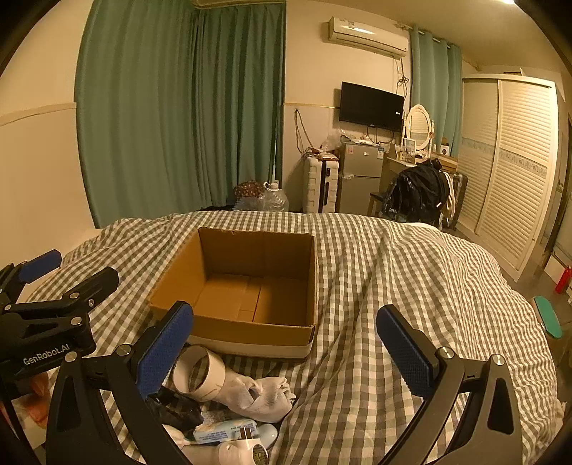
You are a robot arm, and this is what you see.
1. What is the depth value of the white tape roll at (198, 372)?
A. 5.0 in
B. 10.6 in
B
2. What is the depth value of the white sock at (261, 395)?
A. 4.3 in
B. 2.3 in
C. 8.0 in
C
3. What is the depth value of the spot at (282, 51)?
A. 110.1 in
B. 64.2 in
B
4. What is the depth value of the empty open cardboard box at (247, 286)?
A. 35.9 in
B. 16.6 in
B
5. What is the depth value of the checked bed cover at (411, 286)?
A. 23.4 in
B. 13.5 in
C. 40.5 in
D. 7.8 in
B
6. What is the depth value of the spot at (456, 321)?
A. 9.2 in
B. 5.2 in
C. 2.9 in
A
